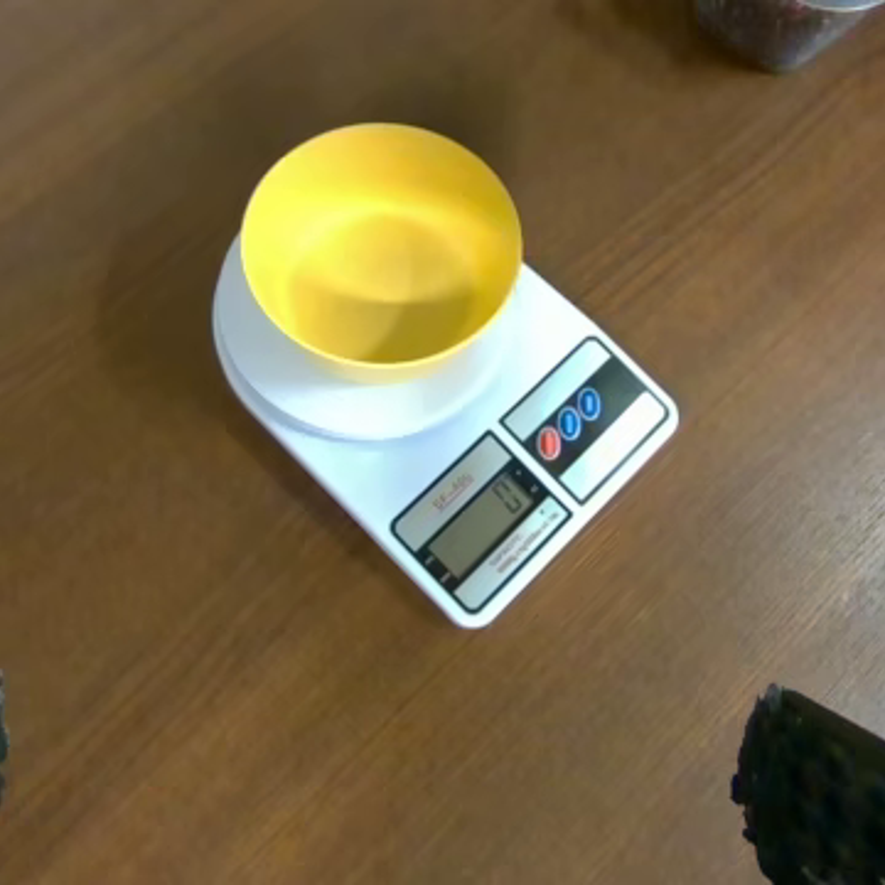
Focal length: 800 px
**Is the white scale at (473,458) left or right of the gripper, and by how much (mm)?**
For the white scale: 42 mm to the right.

**What is the depth gap between the gripper fingertips and the pale yellow bowl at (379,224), along the approach direction only (mm)?**
328 mm.

**I need the approach-axis distance from the fingertips to the white scale. Use mm.**
Around 263 mm forward.

